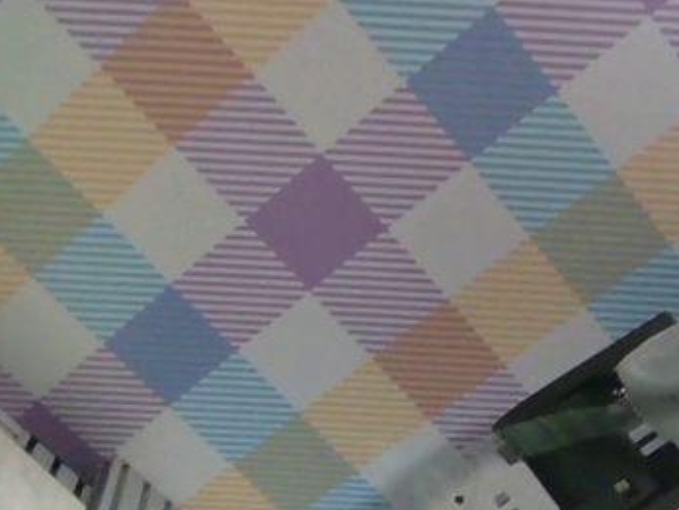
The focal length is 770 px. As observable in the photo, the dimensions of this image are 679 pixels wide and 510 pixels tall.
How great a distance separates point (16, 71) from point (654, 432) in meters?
0.525

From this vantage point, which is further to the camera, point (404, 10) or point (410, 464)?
point (410, 464)

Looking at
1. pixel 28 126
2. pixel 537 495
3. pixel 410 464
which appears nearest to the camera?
pixel 537 495

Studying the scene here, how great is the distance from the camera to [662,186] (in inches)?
27.09

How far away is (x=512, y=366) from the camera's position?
732 millimetres

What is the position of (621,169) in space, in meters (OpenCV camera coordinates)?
(0.235, -0.071, 0.679)

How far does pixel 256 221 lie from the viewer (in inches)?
26.05

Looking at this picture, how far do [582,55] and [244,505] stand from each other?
20.14 inches

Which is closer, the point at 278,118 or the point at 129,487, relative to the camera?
the point at 278,118

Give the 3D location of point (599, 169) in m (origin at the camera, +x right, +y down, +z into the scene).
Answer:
(0.217, -0.071, 0.677)

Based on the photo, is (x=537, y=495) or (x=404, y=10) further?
(x=404, y=10)

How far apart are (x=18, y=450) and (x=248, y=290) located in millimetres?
238

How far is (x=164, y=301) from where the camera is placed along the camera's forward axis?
2.219 ft

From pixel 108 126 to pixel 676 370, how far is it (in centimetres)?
45.4

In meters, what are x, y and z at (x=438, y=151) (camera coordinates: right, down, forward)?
(0.080, -0.086, 0.659)

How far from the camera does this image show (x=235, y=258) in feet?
2.201

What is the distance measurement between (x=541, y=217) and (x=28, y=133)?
442mm

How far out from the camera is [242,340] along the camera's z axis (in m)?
0.696

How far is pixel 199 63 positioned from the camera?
0.615 metres

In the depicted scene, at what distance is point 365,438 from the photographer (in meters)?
0.743

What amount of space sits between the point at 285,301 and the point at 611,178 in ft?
0.973

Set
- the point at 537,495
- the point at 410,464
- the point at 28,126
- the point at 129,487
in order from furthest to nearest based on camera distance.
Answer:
the point at 410,464 > the point at 129,487 > the point at 28,126 > the point at 537,495

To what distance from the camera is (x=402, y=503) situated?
775 millimetres
